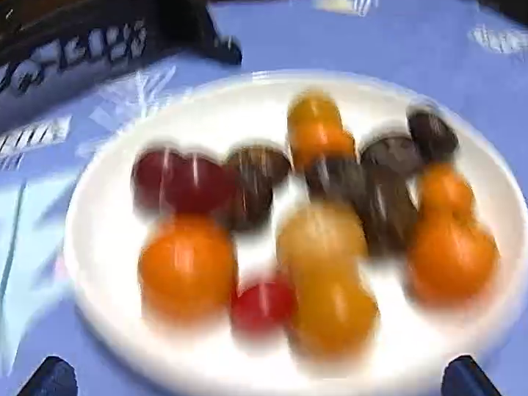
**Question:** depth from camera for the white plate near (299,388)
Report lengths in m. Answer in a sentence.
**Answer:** The photo places the white plate near (299,388) at a depth of 0.159 metres.

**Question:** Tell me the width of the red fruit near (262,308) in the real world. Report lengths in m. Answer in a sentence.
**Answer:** To grasp the red fruit near (262,308), the gripper must open about 0.030 metres.

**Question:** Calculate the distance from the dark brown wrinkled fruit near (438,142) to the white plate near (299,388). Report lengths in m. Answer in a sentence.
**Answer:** The distance from the dark brown wrinkled fruit near (438,142) to the white plate near (299,388) is 0.184 metres.

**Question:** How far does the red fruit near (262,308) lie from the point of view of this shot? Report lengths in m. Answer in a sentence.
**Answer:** The camera is separated from the red fruit near (262,308) by 0.189 metres.

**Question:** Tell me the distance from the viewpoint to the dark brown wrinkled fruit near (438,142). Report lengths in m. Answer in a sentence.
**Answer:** The dark brown wrinkled fruit near (438,142) appears at a camera distance of 0.264 metres.

